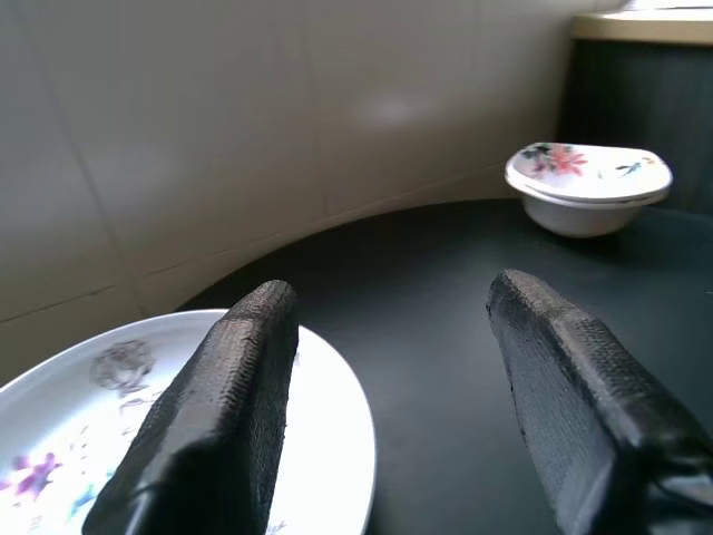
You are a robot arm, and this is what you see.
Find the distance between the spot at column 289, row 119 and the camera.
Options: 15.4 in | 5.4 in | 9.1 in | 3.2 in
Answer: 15.4 in
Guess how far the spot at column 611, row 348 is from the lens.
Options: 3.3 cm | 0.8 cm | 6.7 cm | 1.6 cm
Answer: 6.7 cm
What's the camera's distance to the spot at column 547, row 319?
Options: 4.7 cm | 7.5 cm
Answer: 7.5 cm
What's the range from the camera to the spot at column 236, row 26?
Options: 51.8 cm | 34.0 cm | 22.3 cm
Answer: 34.0 cm
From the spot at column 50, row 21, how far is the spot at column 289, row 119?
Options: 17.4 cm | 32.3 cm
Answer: 17.4 cm
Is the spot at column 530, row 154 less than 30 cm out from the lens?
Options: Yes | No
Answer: No
